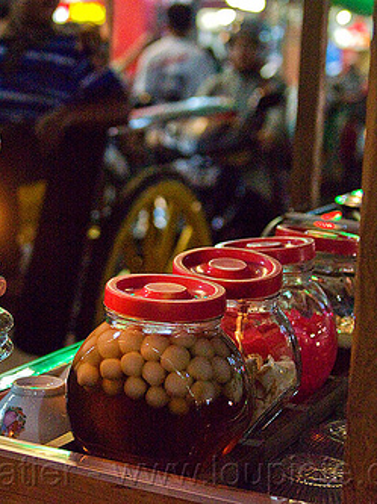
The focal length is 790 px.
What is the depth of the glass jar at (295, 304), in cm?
104.4
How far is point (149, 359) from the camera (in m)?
0.801
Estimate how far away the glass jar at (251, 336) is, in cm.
92.7
